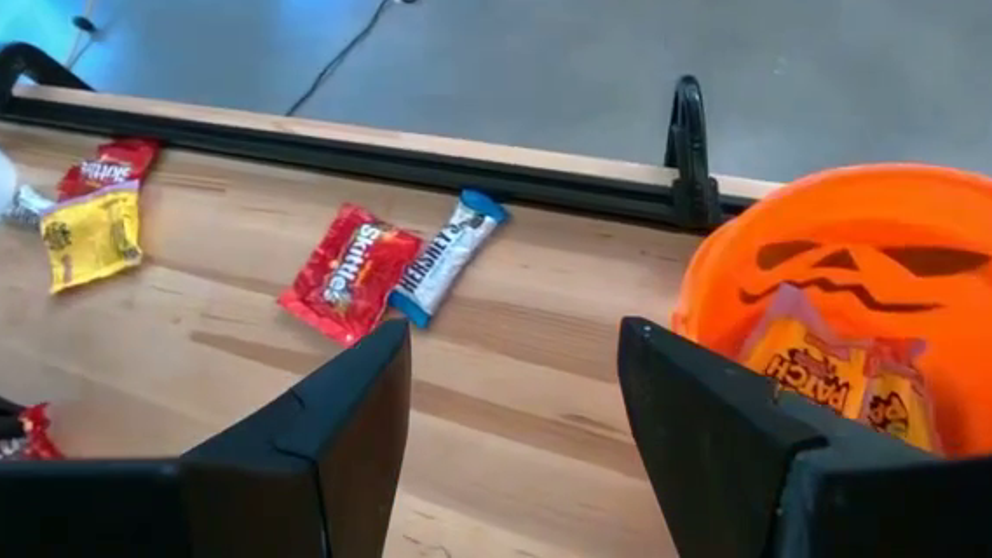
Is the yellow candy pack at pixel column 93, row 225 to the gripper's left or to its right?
Left.
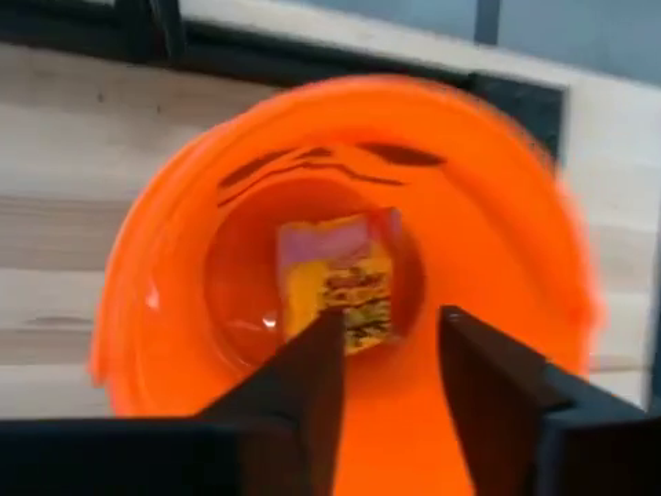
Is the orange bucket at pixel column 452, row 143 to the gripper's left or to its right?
Right.
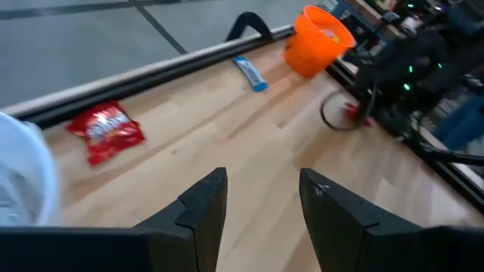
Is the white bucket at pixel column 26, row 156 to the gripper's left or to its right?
Left.
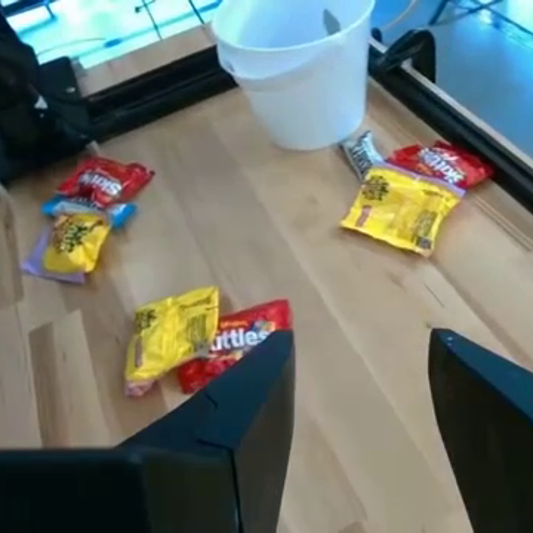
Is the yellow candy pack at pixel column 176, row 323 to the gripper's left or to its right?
Left.
